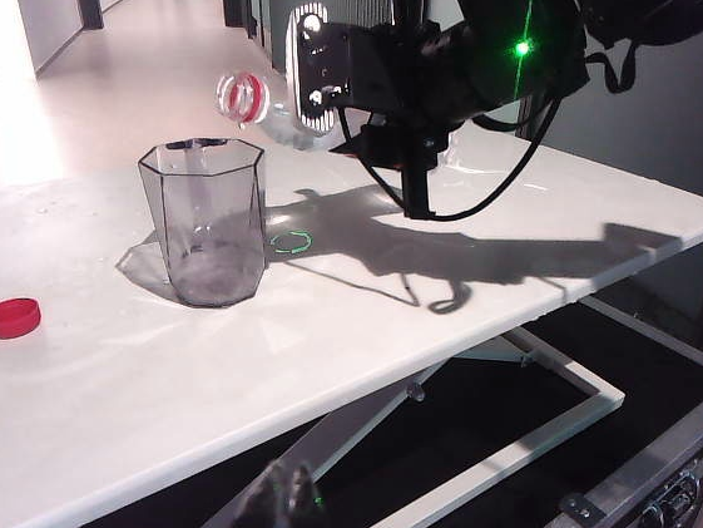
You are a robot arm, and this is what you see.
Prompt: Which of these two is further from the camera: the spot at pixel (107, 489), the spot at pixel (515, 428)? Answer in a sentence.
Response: Between the spot at pixel (107, 489) and the spot at pixel (515, 428), the one lying at greater depth is the spot at pixel (515, 428).

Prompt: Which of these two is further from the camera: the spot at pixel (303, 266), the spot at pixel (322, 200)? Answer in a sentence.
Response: Between the spot at pixel (303, 266) and the spot at pixel (322, 200), the one lying at greater depth is the spot at pixel (322, 200).

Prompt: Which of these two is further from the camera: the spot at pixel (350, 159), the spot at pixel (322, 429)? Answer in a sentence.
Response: Between the spot at pixel (350, 159) and the spot at pixel (322, 429), the one lying at greater depth is the spot at pixel (350, 159).

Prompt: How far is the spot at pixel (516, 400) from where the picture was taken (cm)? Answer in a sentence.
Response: The camera sees the spot at pixel (516, 400) at a depth of 66.2 centimetres.

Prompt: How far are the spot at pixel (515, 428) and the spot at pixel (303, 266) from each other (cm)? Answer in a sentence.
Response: In the real scene, the spot at pixel (515, 428) and the spot at pixel (303, 266) are separated by 32.2 centimetres, point to point.

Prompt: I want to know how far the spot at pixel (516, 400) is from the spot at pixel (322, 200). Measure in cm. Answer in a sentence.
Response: As the crow flies, the spot at pixel (516, 400) to the spot at pixel (322, 200) is 32.3 centimetres.

